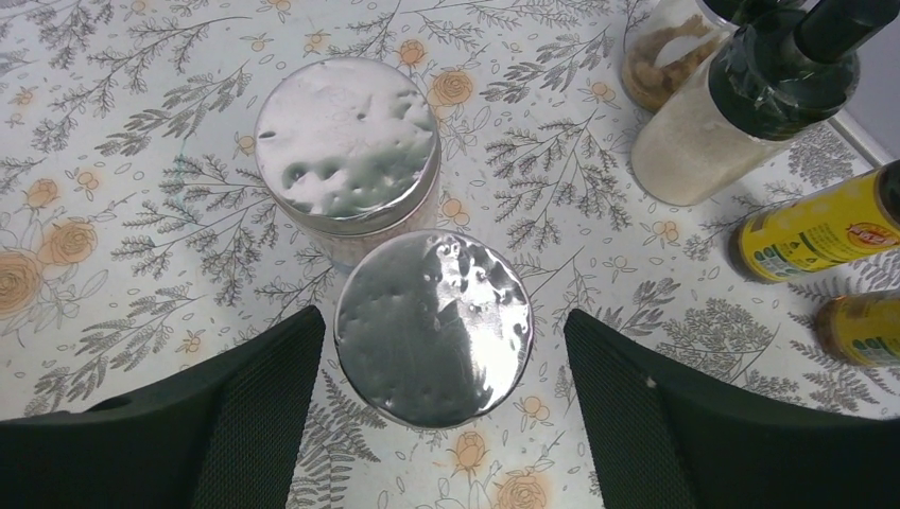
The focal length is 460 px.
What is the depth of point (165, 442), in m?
0.066
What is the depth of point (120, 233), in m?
0.278
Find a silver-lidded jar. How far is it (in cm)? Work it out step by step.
Location: (432, 315)
Edges: (349, 278), (518, 379)
Size in pixels = √((518 - 349)² + (379 - 278)²) = 197 px
Real size ≈ 5.5 cm
Distance = focal length × real size / size in pixels = 460 × 5.5 / 197 = 12.8 cm
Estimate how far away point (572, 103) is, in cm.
31.7
